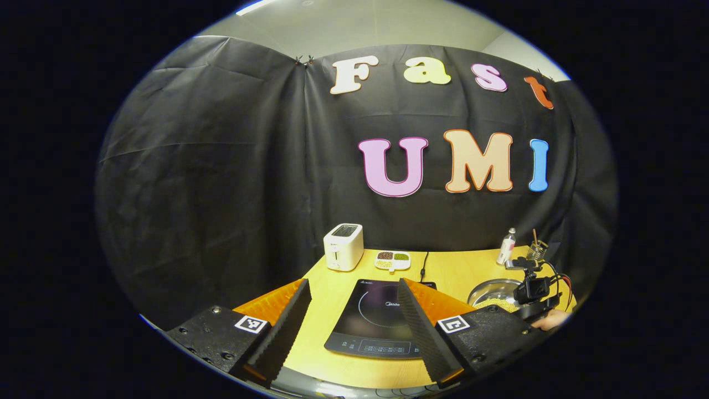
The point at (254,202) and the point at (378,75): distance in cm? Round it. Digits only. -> 97
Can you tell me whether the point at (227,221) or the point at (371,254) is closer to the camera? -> point at (227,221)
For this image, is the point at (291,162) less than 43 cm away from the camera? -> Nope.
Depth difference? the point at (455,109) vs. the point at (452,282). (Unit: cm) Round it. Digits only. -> 10
